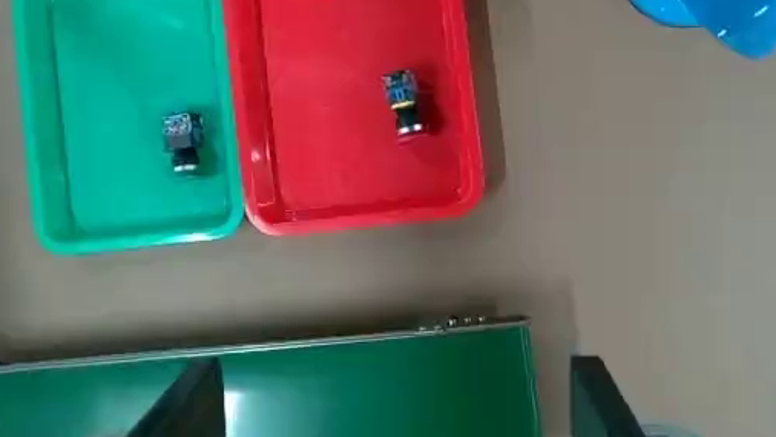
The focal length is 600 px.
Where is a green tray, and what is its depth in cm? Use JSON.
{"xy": [120, 36], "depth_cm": 70.4}
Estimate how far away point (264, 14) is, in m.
0.678
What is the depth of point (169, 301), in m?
0.696
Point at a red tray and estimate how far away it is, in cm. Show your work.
Position in the image: (342, 3)
Opposite edges: (234, 83), (467, 58)
Apparent size = √((467 - 234)² + (83 - 58)²) = 234 px
True size ≈ 25.9 cm
Distance = focal length · true size / apparent size = 600 · 25.9 / 234 = 66.4 cm
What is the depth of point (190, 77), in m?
0.691
